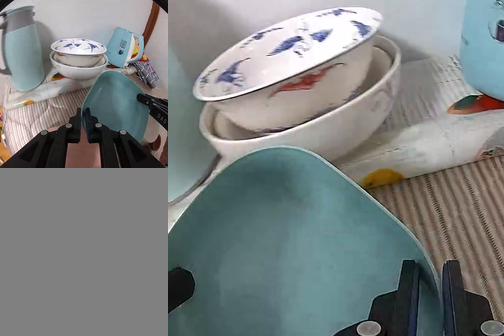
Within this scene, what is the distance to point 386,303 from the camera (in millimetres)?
87

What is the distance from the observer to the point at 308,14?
12.57 inches

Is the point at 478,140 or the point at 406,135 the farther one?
the point at 406,135

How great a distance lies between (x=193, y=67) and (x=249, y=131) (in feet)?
0.639

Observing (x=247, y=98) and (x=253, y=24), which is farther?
(x=253, y=24)

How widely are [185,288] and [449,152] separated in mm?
216

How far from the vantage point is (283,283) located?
15.5cm

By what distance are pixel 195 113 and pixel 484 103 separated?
0.312 m

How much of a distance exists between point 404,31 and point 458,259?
282 millimetres

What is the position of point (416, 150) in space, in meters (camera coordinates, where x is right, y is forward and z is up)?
(0.066, 0.243, 0.015)

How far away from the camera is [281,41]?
327 millimetres

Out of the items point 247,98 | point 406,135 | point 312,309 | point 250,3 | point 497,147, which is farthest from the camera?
point 250,3

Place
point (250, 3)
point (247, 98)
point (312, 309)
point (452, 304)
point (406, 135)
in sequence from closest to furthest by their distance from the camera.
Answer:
1. point (452, 304)
2. point (312, 309)
3. point (247, 98)
4. point (406, 135)
5. point (250, 3)

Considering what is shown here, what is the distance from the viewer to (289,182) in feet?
0.541

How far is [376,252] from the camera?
14.0cm

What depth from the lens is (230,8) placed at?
0.309m

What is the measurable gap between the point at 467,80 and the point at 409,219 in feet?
0.601

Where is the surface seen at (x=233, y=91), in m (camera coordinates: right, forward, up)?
(-0.108, 0.293, 0.076)

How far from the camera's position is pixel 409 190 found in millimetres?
249

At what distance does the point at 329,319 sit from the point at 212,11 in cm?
34.2

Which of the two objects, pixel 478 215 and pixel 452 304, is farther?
pixel 478 215

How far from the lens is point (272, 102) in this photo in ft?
0.690

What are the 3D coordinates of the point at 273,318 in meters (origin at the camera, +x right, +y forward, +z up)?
(-0.039, 0.150, -0.079)
